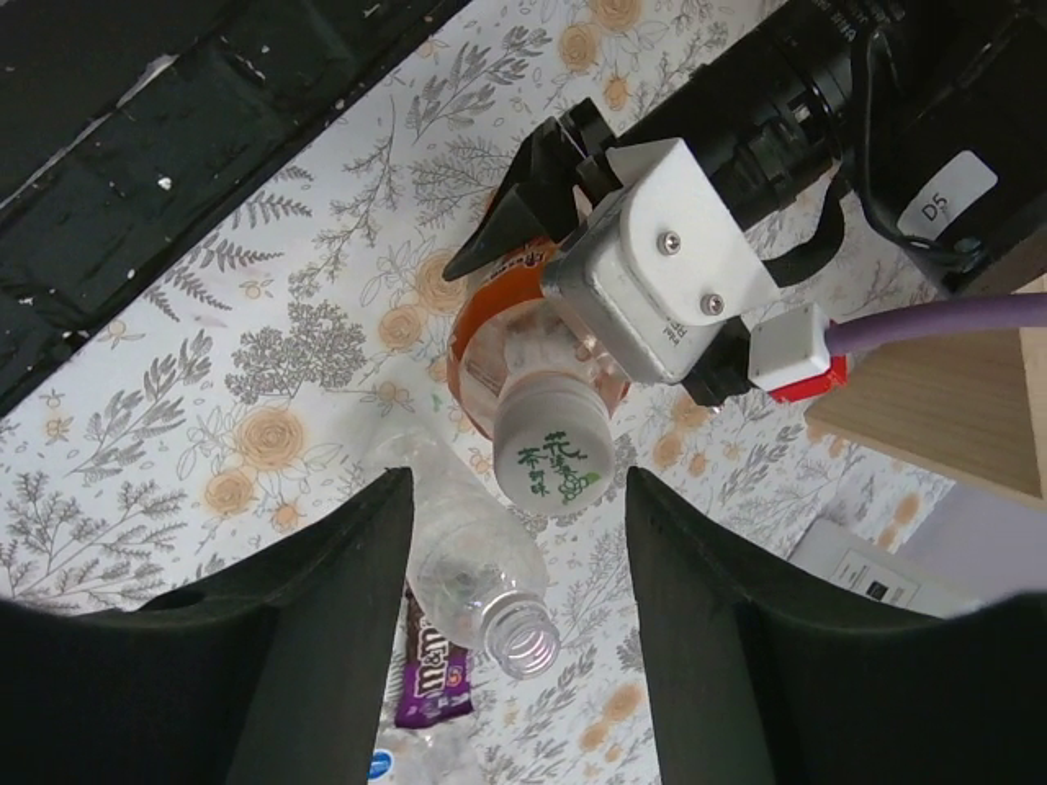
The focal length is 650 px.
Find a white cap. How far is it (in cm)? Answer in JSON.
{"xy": [553, 445], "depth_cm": 15.4}
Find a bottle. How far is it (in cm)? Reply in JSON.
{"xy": [540, 388], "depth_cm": 16.2}
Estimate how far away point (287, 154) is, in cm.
36.1
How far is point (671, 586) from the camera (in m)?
0.099
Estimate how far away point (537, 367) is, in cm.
17.3
